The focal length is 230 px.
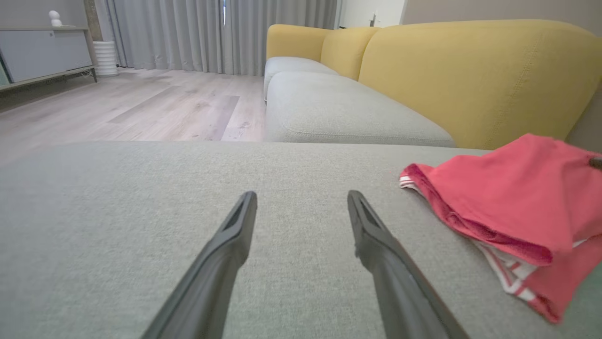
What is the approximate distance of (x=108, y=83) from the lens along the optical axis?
2.176 m

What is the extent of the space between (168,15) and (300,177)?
3.706 metres

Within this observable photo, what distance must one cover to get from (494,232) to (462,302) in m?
0.071

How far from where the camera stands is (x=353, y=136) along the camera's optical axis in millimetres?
602

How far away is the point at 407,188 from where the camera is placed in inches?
11.51

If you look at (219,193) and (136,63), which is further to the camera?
(136,63)

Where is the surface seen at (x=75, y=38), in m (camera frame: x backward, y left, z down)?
(-1.891, 1.983, -1.240)

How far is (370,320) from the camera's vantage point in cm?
15.6

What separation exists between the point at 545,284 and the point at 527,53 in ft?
2.156

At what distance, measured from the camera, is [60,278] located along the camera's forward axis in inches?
6.13

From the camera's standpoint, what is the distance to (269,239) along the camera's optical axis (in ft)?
0.667

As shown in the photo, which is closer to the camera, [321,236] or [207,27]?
[321,236]

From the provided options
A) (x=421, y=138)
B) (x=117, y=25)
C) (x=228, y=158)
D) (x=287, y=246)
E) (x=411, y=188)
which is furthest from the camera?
(x=117, y=25)

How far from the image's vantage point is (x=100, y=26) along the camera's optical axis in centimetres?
243.0

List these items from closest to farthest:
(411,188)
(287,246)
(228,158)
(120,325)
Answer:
(120,325) < (287,246) < (411,188) < (228,158)

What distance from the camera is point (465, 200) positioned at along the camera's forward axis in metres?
0.229

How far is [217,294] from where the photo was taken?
62mm

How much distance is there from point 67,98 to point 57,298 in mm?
2372

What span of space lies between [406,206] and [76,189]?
0.368 metres

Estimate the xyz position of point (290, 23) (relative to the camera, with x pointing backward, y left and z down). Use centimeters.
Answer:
(-306.4, 13.8, -211.1)

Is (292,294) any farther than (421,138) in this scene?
No

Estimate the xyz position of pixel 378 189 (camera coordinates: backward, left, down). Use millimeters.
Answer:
(-283, -96, 13)

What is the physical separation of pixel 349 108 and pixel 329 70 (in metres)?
1.178
